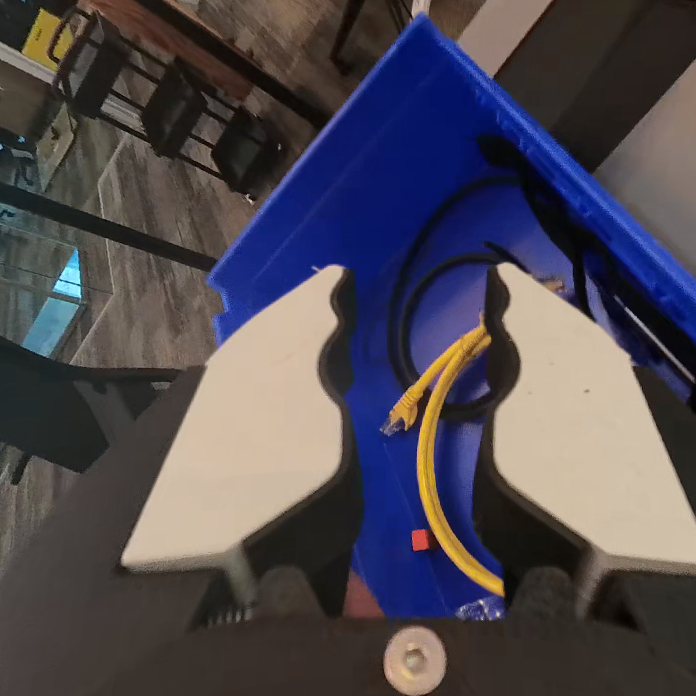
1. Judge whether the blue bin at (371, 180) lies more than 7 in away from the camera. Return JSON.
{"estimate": true}
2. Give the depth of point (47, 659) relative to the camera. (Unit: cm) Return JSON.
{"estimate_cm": 6.0}
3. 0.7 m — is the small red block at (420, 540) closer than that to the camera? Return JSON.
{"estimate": true}
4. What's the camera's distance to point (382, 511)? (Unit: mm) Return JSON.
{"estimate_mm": 297}
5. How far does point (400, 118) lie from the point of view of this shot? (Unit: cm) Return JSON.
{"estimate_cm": 28.1}
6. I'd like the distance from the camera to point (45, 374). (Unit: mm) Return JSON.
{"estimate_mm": 1107}
